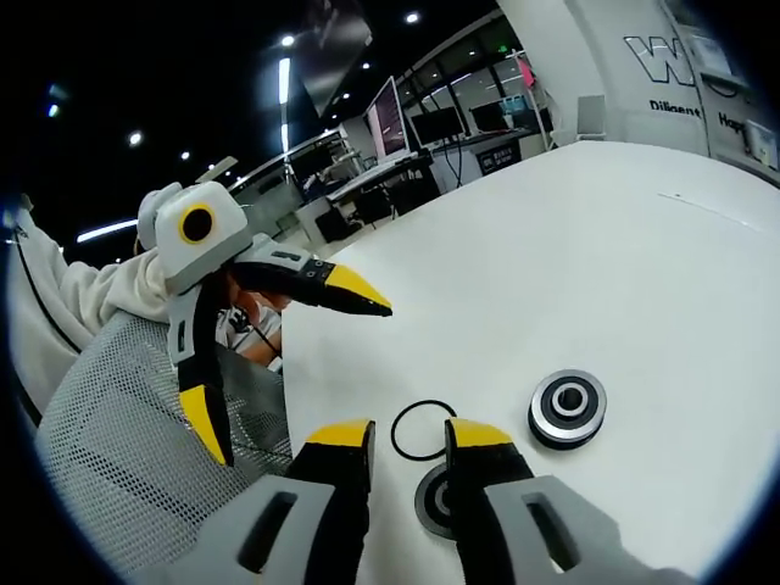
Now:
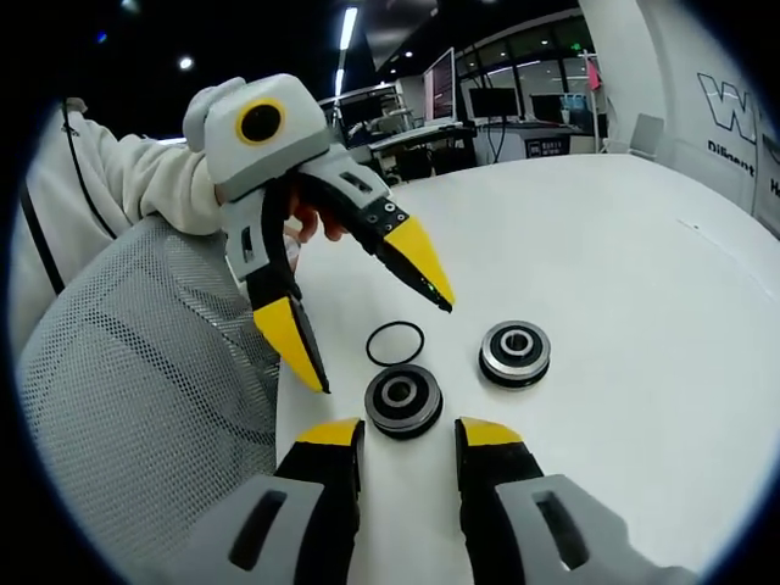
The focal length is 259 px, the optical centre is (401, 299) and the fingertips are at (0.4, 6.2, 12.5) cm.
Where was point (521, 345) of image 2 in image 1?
[575, 402]
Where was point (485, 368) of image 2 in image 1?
[537, 432]
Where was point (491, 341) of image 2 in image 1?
[542, 401]
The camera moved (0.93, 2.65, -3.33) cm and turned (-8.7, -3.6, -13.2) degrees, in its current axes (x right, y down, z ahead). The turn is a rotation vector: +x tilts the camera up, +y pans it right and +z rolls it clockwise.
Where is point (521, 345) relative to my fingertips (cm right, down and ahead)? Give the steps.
Same point in image 1: (575, 402)
Lens distortion: too large to triangulate
Depth by eye ≈ 13.7 cm
Right of the camera ≈ 6.9 cm
Down from the camera ≈ 2.7 cm
From the fingertips = (right, down, depth) - fingertips = (6.9, 2.7, 13.7) - (0.4, 6.2, 12.5) = (6.5, -3.5, 1.2) cm
Would the fingertips close on that exact spot? no
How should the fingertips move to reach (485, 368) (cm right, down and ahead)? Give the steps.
Same point in image 1: (537, 432)
Lens distortion: too large to triangulate
Depth by eye ≈ 13.8 cm
Right of the camera ≈ 4.8 cm
Down from the camera ≈ 3.9 cm
From the fingertips = (right, down, depth) - fingertips = (4.8, 3.9, 13.8) - (0.4, 6.2, 12.5) = (4.4, -2.3, 1.3) cm
Would the fingertips close on that exact spot? no
